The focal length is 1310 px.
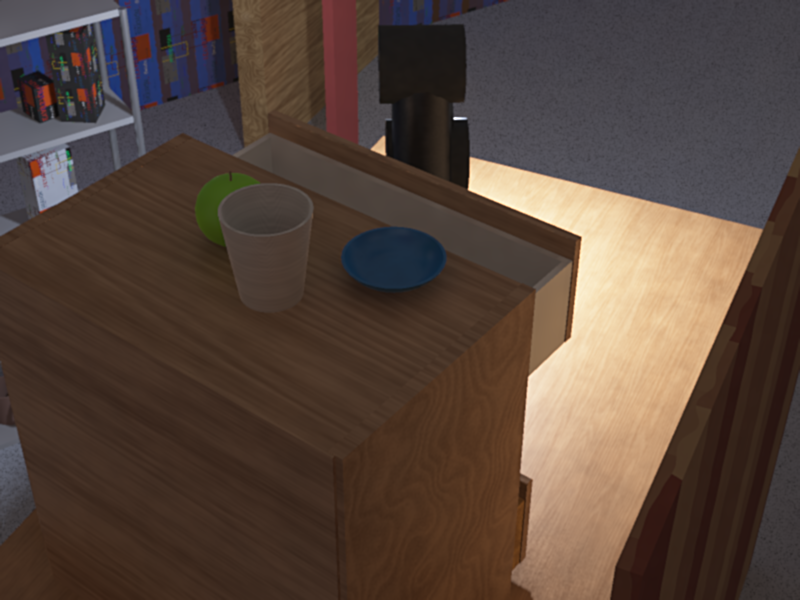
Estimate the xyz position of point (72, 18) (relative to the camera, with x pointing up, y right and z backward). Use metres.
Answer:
(0.534, -0.621, -2.480)

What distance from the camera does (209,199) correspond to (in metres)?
1.28

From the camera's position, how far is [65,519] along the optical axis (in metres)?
1.49

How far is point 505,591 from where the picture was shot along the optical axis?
1526 millimetres

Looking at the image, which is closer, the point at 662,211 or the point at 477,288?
the point at 477,288

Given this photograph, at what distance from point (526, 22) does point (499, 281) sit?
11.452ft

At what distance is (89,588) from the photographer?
1.55 meters

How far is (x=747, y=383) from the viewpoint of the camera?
131.6cm

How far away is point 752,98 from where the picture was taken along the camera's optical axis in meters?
4.19

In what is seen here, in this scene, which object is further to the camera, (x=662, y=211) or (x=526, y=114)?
(x=526, y=114)

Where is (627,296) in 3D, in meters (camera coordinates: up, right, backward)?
(0.006, 0.358, -2.055)

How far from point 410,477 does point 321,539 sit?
0.10 meters

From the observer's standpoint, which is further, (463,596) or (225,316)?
(463,596)

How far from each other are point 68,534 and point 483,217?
0.60 m

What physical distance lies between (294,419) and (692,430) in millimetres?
333

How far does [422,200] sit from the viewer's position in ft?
4.81

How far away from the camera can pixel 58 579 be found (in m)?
1.60
